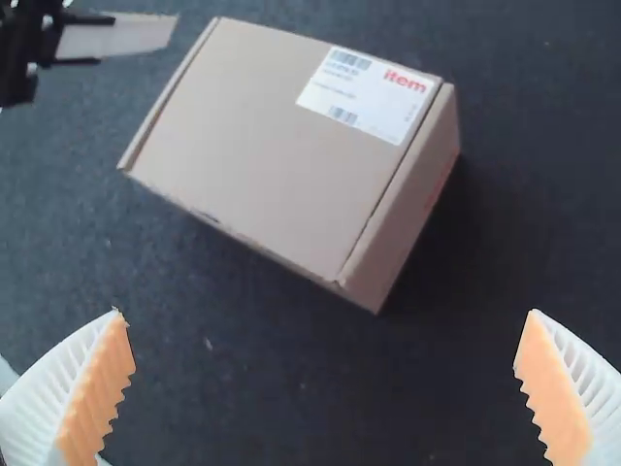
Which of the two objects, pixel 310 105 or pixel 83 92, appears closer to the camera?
pixel 310 105

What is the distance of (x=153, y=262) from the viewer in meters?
0.397

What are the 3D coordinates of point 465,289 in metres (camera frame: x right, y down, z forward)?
(0.093, 0.029, 0.327)

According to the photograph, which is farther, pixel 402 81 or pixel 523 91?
pixel 523 91

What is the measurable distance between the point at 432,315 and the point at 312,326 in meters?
0.078

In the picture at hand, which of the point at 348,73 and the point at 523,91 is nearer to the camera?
the point at 348,73

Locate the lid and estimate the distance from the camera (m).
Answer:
[368, 82], 0.282 m

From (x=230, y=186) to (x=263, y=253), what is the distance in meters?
0.090

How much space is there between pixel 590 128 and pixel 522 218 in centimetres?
9.1

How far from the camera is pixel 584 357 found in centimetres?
10.4

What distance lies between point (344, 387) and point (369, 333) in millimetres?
38

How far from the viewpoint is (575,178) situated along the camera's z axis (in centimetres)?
32.3

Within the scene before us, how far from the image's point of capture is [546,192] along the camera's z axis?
32.7 centimetres

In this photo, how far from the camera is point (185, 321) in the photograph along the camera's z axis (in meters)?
0.374

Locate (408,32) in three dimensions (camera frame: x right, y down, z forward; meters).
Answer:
(0.072, -0.169, 0.392)

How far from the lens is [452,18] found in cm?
38.4

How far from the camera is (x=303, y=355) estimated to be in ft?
1.129

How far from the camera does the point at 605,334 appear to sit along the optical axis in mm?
289
